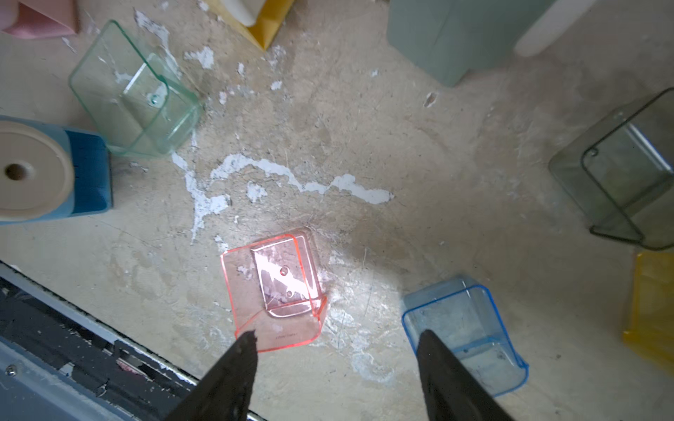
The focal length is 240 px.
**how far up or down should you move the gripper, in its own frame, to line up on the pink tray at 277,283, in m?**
down: 0.036

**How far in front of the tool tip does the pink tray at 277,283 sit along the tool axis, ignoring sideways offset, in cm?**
7.0

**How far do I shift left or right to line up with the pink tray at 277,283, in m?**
left: 0.044

